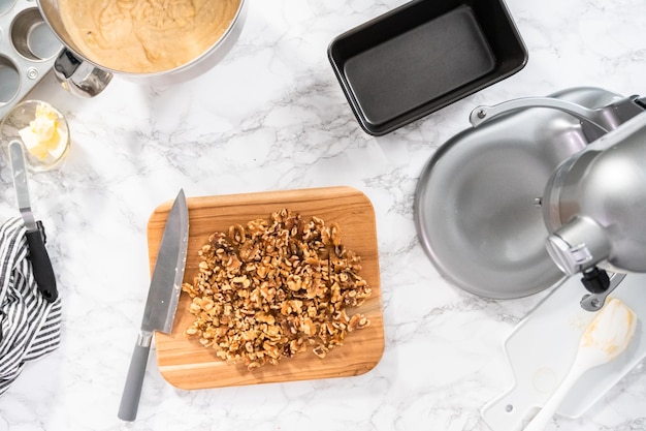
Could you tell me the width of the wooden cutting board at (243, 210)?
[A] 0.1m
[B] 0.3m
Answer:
[B] 0.3m
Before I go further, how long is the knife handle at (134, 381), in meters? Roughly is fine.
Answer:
0.1m
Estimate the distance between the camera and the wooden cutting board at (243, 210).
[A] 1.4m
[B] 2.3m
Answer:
[A] 1.4m
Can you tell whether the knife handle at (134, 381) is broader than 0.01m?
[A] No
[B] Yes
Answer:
[B] Yes
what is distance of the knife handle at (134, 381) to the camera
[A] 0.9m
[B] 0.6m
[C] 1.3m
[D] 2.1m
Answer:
[C] 1.3m
